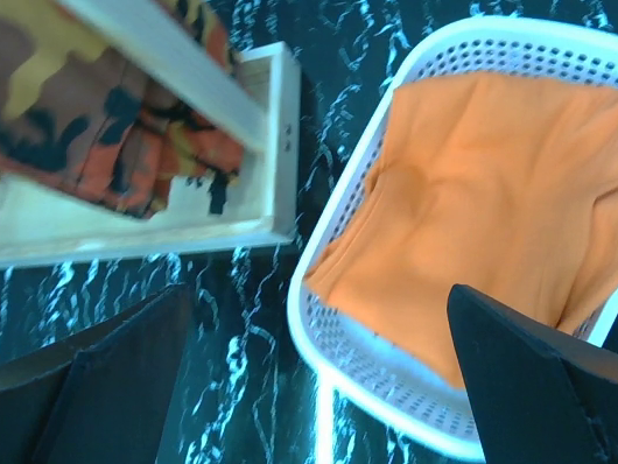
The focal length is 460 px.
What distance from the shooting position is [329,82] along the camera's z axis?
0.569 m

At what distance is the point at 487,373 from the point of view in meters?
0.112

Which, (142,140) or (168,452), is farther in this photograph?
(168,452)

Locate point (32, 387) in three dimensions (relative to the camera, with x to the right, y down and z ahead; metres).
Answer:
(-0.043, 0.024, 0.071)

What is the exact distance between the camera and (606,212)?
0.988 ft

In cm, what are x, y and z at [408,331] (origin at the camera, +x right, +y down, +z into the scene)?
(8.6, 8.6, 39.0)

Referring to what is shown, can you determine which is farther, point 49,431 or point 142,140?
point 142,140

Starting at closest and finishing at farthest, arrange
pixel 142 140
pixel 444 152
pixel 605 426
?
pixel 605 426
pixel 142 140
pixel 444 152

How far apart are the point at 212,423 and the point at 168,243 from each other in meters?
0.214

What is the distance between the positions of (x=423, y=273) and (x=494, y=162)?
0.121 metres

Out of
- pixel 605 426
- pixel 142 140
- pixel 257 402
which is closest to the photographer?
pixel 605 426

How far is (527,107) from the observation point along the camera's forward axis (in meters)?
0.381

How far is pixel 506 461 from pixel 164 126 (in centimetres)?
38.6

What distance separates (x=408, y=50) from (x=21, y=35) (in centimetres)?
39.4

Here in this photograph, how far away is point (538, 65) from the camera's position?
16.45 inches

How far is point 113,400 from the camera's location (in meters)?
0.097

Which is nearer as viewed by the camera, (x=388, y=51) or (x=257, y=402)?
(x=257, y=402)

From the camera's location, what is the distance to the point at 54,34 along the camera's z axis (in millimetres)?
318

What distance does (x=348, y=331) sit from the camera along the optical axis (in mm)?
458

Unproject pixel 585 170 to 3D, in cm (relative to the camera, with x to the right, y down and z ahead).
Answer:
(20.9, -4.6, 33.6)

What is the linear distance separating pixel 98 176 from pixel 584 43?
41.1 centimetres

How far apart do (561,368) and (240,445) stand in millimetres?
478

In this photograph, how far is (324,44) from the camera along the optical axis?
23.12 inches
